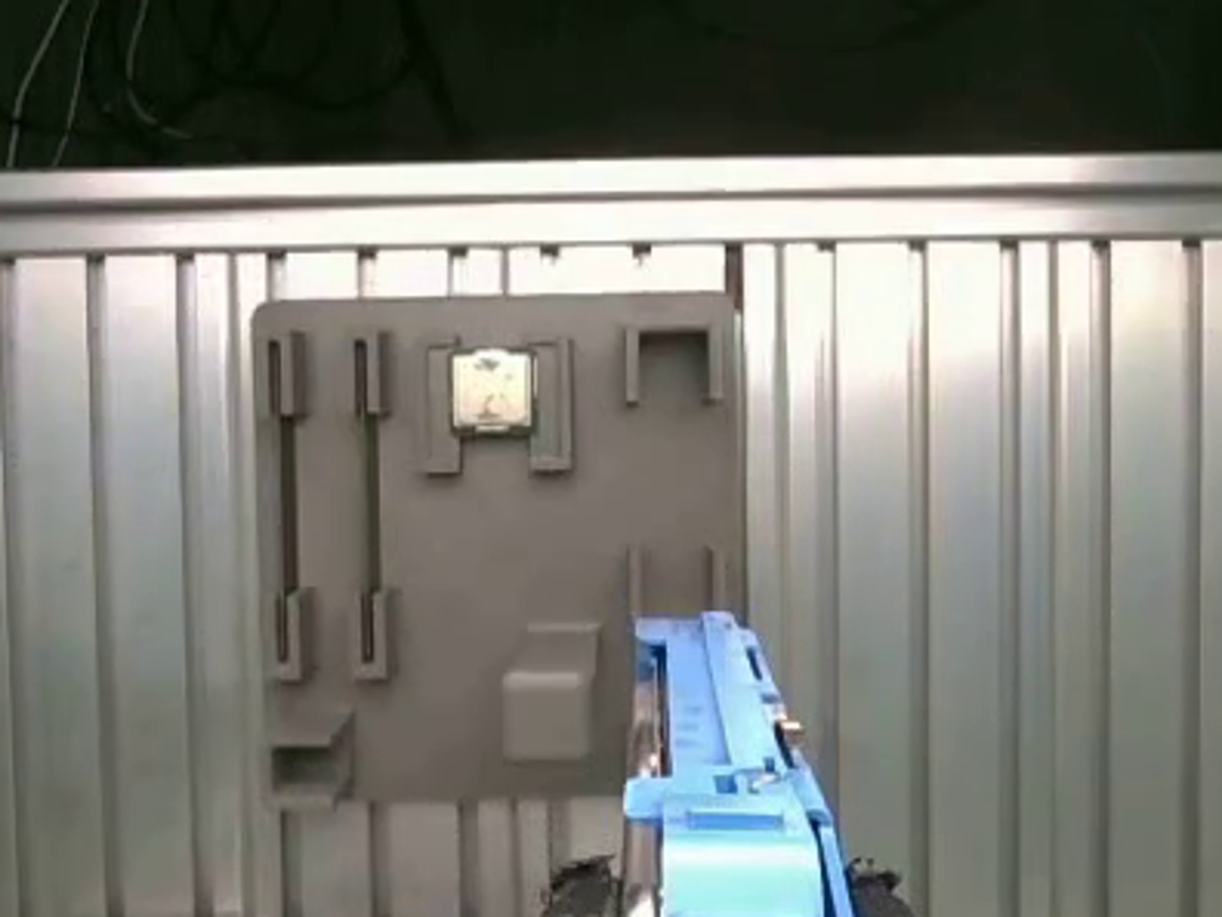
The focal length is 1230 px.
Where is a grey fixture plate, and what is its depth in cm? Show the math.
Pixel: (504, 551)
Edges: (496, 296), (507, 796)
Apparent size = sqrt((507 - 496)^2 + (796 - 296)^2) = 500 px
True size: about 21.6 cm
Distance from the camera = focal length * true size / apparent size = 1230 * 21.6 / 500 = 53.1 cm
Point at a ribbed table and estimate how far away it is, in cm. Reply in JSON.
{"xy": [1186, 622], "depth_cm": 53.3}
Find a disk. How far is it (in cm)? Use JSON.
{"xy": [717, 730], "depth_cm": 18.5}
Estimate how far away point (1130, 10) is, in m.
1.350
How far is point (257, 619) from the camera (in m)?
0.535
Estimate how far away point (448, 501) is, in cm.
52.4
